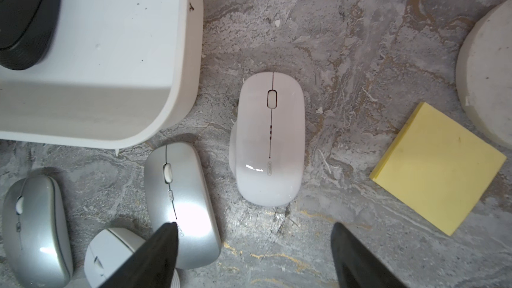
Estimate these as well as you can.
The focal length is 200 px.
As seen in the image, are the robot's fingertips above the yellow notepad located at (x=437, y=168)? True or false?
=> False.
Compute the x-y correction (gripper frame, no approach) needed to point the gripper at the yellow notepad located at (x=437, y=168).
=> It's 15.2 centimetres right and 2.1 centimetres down in the gripper's frame.
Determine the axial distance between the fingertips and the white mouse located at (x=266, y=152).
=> 7.0 centimetres in the pointing direction.
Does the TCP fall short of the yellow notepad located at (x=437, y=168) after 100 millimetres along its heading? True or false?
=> false
